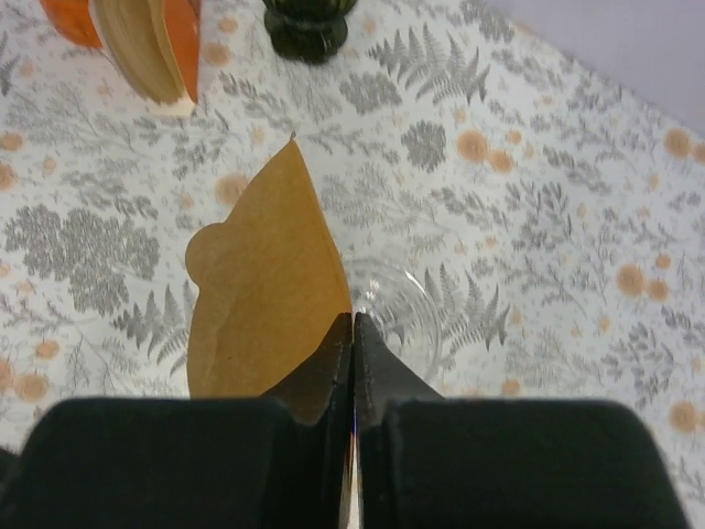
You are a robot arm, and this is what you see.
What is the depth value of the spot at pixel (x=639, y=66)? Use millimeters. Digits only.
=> 530
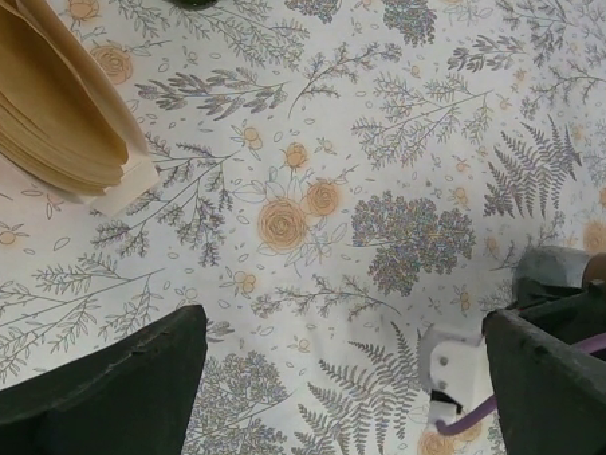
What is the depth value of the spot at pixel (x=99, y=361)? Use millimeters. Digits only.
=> 101
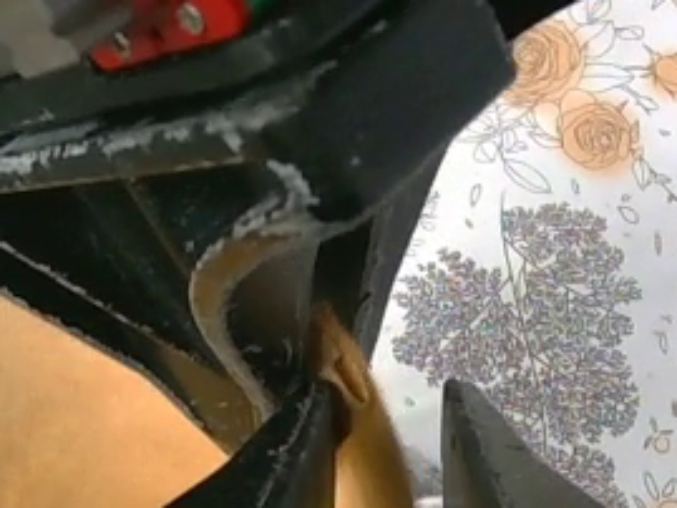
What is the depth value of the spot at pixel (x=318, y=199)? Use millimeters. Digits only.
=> 65
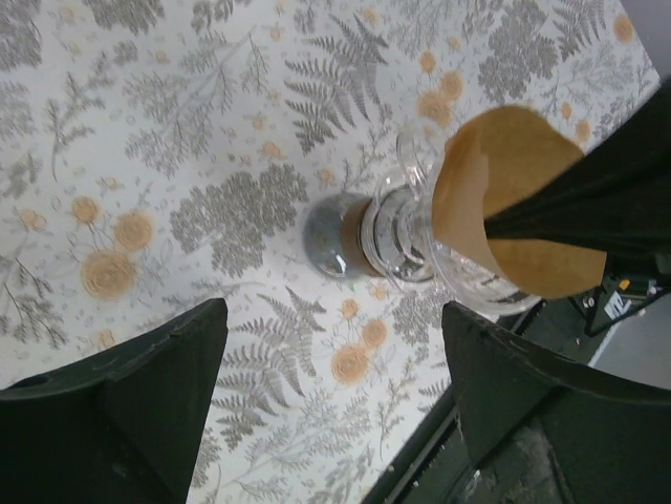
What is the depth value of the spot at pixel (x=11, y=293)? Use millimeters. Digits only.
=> 309
